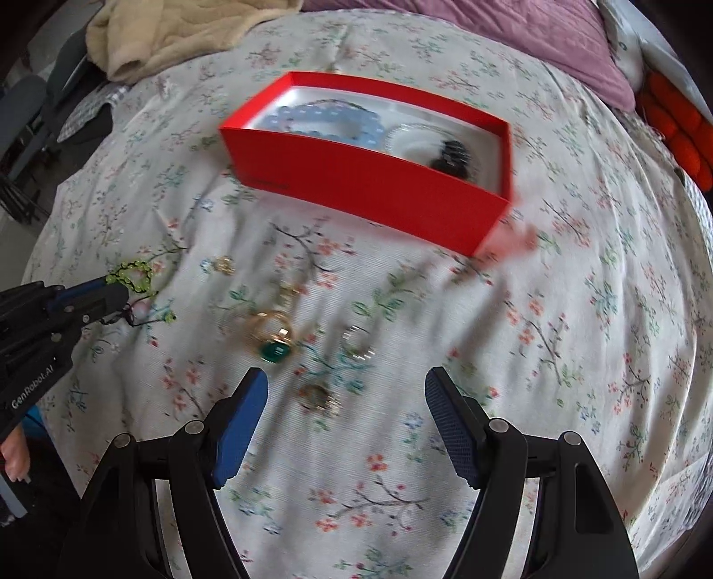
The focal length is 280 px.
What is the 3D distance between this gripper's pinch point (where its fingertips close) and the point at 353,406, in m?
0.020

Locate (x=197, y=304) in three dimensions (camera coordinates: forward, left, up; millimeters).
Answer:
(157, 97, -2)

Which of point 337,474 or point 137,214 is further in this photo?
point 137,214

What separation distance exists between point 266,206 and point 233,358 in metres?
0.104

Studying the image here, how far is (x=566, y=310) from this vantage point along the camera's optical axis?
14.5 centimetres

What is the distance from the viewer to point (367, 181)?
143 millimetres

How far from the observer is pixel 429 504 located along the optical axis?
113 millimetres

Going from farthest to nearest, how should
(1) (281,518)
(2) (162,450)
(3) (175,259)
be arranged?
(3) (175,259)
(1) (281,518)
(2) (162,450)

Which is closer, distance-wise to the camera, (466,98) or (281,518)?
(281,518)

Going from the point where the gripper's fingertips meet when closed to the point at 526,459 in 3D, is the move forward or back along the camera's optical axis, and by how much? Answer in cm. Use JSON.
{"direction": "back", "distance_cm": 7.5}

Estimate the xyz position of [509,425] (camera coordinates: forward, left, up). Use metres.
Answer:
(0.070, -0.051, -0.039)

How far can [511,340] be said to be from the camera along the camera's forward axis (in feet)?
0.464

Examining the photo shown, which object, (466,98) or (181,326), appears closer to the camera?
(181,326)

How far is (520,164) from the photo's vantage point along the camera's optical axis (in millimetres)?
193

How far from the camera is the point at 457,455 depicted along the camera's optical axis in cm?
7.2

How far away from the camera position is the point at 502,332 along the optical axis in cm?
14.3

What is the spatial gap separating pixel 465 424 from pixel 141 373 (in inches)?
7.19

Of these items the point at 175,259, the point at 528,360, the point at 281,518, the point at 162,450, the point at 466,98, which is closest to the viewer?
the point at 162,450

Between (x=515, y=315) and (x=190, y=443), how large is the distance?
172 millimetres

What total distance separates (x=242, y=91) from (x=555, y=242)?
0.359 m

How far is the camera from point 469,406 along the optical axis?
82 millimetres

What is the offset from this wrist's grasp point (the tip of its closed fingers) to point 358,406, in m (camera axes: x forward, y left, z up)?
(0.008, -0.004, -0.019)

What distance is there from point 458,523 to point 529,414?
0.075 meters

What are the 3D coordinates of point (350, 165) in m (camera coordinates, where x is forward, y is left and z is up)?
(0.137, -0.001, 0.074)

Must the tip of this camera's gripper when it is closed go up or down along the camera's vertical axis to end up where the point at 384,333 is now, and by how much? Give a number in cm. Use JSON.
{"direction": "up", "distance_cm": 1.9}

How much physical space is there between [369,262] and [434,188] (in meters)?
0.058

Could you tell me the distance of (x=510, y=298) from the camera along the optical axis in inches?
5.82
